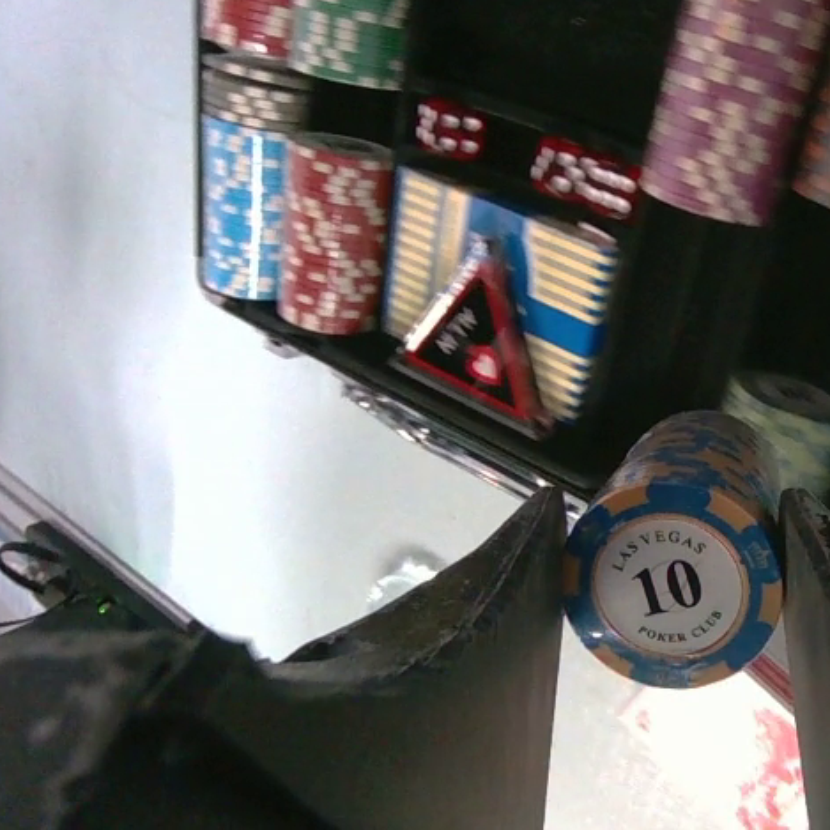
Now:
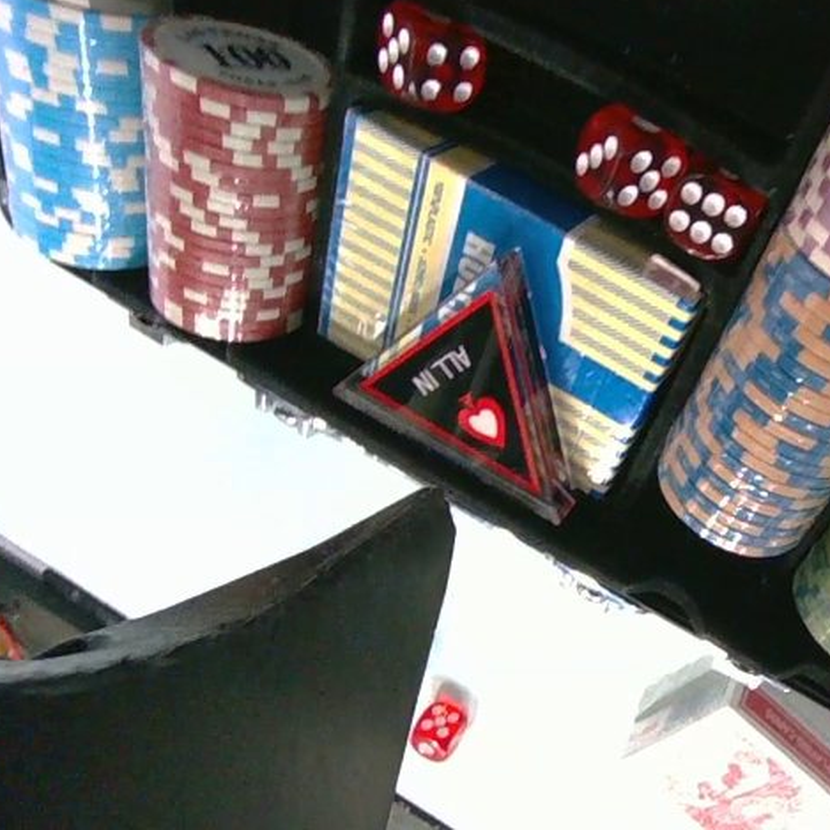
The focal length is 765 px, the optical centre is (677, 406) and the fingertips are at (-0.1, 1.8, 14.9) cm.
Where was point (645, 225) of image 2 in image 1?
[576, 204]
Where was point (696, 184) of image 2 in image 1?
[600, 169]
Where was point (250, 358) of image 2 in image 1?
[337, 346]
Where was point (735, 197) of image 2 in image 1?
[624, 173]
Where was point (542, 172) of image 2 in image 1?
[516, 187]
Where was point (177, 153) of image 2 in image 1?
[299, 199]
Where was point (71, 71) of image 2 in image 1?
[247, 166]
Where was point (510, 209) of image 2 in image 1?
[494, 209]
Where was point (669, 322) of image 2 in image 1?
[600, 268]
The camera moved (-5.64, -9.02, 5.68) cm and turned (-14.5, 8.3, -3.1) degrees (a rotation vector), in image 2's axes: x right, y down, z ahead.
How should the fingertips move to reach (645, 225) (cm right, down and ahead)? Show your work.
In image 1: (576, 204)
Lens distortion: small
With the camera's turn undone = (576, 204) rotated by (14.5, -8.3, 3.1) degrees = (460, -44)
Shift in y = -44 - 225 = -269 px
Pixels from centre = -44 - 406 = -450 px
Depth = (focal length × move down - pixels from centre × move ahead) / shift = (765 × (-9.02) - (-450) × 5.68) / (-269) = (-6900.3 - (-2556)) / (-269) = -4344.3 / (-269) = 16.1 cm
Right of the camera = (x - centre x) × depth / focal length = (645 - 677) × 16.1 / 765 = -0.7 cm
Down from the camera = (y - centre y) × depth / focal length = (225 - 406) × 16.1 / 765 = -3.8 cm
Offset = (right, down, depth) - fingertips = (-0.7, -3.8, 16.1) - (-0.1, 1.8, 14.9) = (-0.6, -5.6, 1.2) cm
Is that point where the fingertips would close? no
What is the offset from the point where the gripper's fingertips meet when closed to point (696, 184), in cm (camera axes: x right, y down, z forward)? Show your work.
In image 1: (600, 169)
Lens distortion: small
With the camera's turn undone = (600, 169) rotated by (14.5, -8.3, 3.1) degrees = (489, -85)
Shift in y = -85 - 184 = -269 px
Pixels from centre = -85 - 406 = -491 px
Depth = (focal length × move down - pixels from centre × move ahead) / shift = (765 × (-9.02) - (-491) × 5.68) / (-269) = (-6900.3 - (-2788.88)) / (-269) = -4111.42 / (-269) = 15.3 cm
Right of the camera = (x - centre x) × depth / focal length = (696 - 677) × 15.3 / 765 = 0.4 cm
Down from the camera = (y - centre y) × depth / focal length = (184 - 406) × 15.3 / 765 = -4.4 cm
Offset = (right, down, depth) - fingertips = (0.4, -4.4, 15.3) - (-0.1, 1.8, 14.9) = (0.5, -6.2, 0.4) cm
Is that point where the fingertips would close? no
